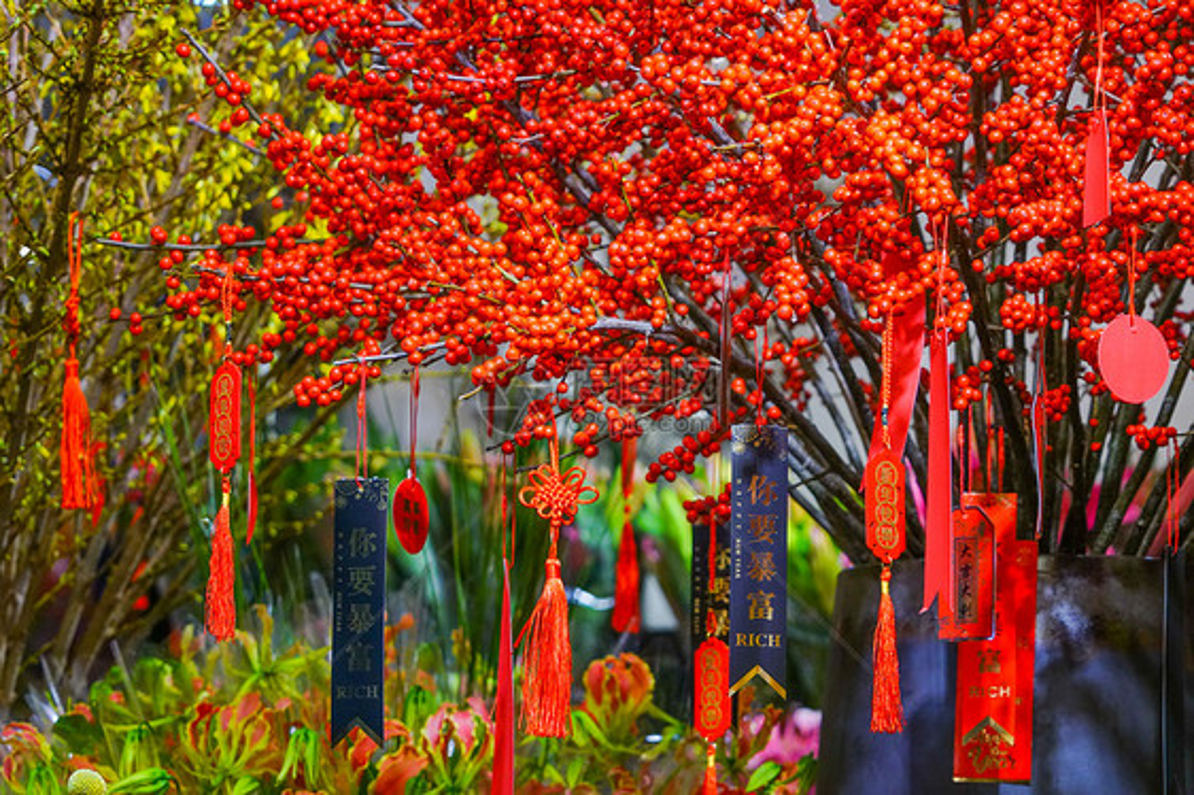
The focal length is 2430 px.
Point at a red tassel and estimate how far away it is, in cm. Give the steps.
Position in the image: (549, 662)
Edge pixels: (547, 736), (553, 549)
Size in the image = √((553 − 547)² + (736 − 549)²) = 187 px
Actual size ≈ 10.7 cm
Depth = focal length × actual size / size in the image = 2430 × 10.7 / 187 = 139.0 cm
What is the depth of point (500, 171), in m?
1.44
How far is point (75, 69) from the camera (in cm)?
155.1
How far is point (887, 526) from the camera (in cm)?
131.5
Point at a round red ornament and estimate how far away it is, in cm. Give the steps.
Position in the image: (1133, 358)
Edge pixels: (1127, 315), (1139, 402)
Size in the image = √((1139 − 1127)² + (402 − 315)²) = 88 px
Actual size ≈ 4.7 cm
Depth = focal length × actual size / size in the image = 2430 × 4.7 / 88 = 129.8 cm
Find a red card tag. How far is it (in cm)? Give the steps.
Position in the image: (999, 666)
Edge pixels: (991, 781), (1014, 496)
Size in the image = √((1014 − 991)² + (781 − 496)²) = 286 px
Actual size ≈ 16.1 cm
Depth = focal length × actual size / size in the image = 2430 × 16.1 / 286 = 136.8 cm
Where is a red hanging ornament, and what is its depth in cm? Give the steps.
Position in the image: (884, 549)
Edge pixels: (884, 732), (889, 315)
Size in the image = √((889 − 884)² + (732 − 315)²) = 417 px
Actual size ≈ 22.6 cm
Depth = focal length × actual size / size in the image = 2430 × 22.6 / 417 = 131.7 cm
